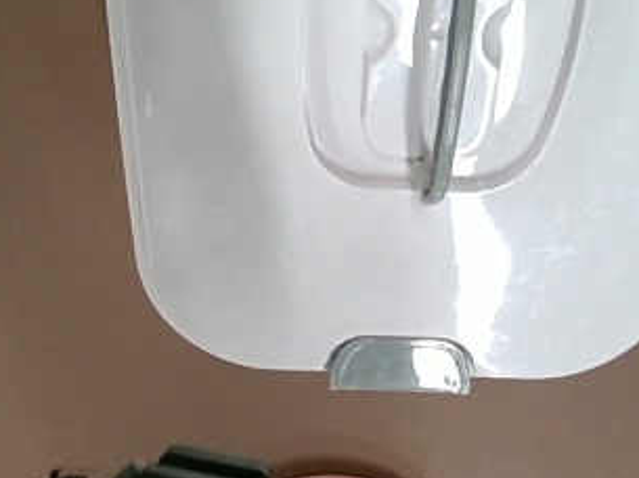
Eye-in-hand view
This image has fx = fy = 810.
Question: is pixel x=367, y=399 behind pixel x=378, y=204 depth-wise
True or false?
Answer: True

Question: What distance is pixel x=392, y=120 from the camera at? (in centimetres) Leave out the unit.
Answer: 31.3

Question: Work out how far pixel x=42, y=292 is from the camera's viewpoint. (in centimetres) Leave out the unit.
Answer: 53.8

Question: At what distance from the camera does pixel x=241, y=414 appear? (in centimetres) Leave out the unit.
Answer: 59.5

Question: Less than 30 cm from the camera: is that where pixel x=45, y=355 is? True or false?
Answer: False

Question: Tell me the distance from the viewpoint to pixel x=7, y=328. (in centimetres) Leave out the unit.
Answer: 55.2

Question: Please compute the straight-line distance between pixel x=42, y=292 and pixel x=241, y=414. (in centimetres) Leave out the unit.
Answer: 17.0

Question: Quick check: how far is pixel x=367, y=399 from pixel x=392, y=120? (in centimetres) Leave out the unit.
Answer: 32.0

